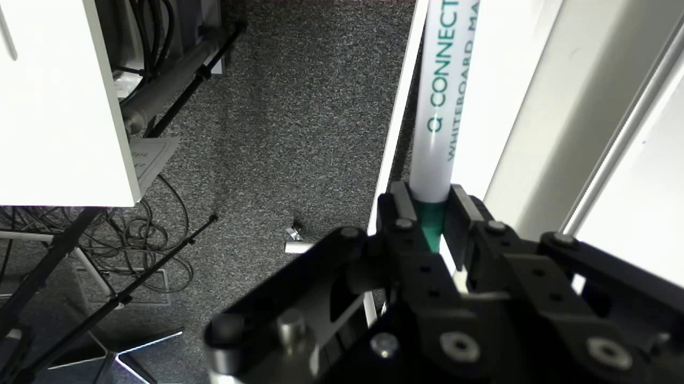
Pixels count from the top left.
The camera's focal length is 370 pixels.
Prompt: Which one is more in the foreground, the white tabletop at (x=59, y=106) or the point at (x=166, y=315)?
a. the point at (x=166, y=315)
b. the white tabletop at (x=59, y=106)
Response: b

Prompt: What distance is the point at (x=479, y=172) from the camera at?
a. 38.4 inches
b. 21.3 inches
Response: b

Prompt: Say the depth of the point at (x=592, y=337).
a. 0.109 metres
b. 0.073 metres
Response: b

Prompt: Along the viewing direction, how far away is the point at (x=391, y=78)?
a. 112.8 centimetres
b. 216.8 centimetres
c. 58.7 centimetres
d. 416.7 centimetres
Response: a

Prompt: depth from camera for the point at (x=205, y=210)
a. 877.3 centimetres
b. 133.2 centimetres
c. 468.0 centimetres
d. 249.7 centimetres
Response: b

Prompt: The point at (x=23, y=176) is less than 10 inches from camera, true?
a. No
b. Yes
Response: a

